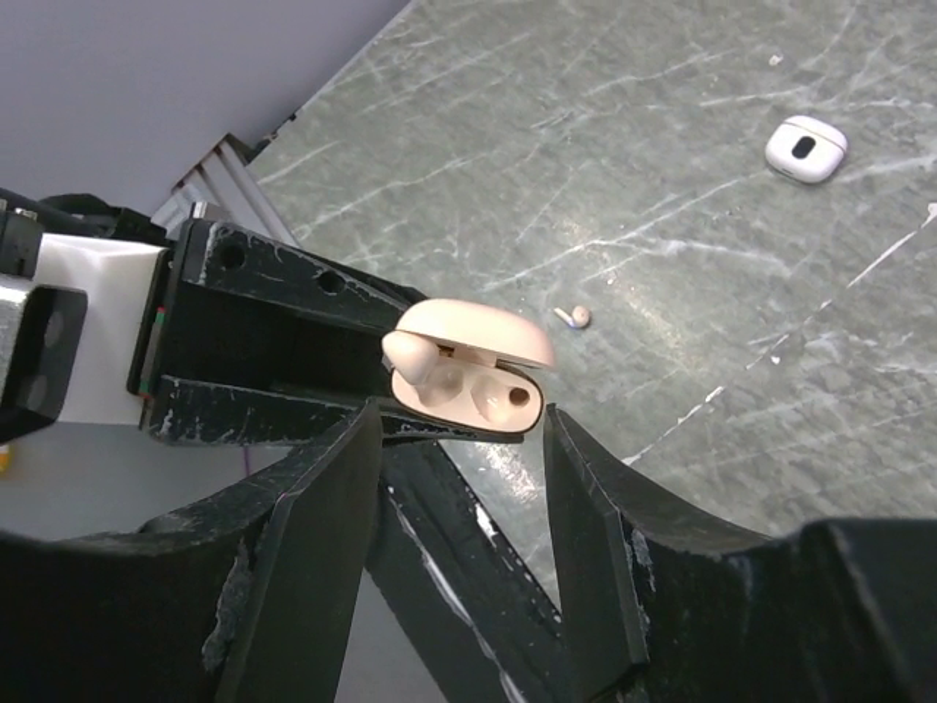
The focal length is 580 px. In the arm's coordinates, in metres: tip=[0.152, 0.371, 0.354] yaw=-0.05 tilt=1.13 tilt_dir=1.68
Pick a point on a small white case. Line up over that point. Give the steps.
Small white case: at (805, 150)
Spot straight below the gripper: (512, 434)
Gap right in the image ≈ 0.160 m
Gap up in the image ≈ 0.233 m
Image right, in the arm's axes = (cos(yaw), sin(yaw)) = (cos(-0.05), sin(-0.05)) = (0.999, -0.050)
Image up, in the arm's axes = (-sin(yaw), cos(yaw)) = (0.050, 0.999)
Move = gap right * image right + gap up * image up = 0.160 * (0.999, -0.050) + 0.233 * (0.050, 0.999) = (0.171, 0.225) m
Target = tip + move = (0.152, 0.371) + (0.171, 0.225) = (0.323, 0.596) m
Distance to move = sqrt(0.171^2 + 0.225^2) = 0.283 m
Lined up to begin with (within 0.02 m)? 0.283 >= 0.02, so no
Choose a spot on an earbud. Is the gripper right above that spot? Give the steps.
Earbud: at (412, 352)
Spot straight below the gripper: (512, 434)
Gap right in the image ≈ -0.024 m
Gap up in the image ≈ 0.023 m
Image right, in the arm's axes = (cos(yaw), sin(yaw)) = (cos(-0.05), sin(-0.05)) = (0.999, -0.050)
Image up, in the arm's axes = (-sin(yaw), cos(yaw)) = (0.050, 0.999)
Move = gap right * image right + gap up * image up = -0.024 * (0.999, -0.050) + 0.023 * (0.050, 0.999) = (-0.023, 0.024) m
Target = tip + move = (0.152, 0.371) + (-0.023, 0.024) = (0.129, 0.395) m
Distance to move = sqrt((-0.023)^2 + 0.024^2) = 0.033 m
Lined up (within 0.02 m)? 0.033 >= 0.02, so no
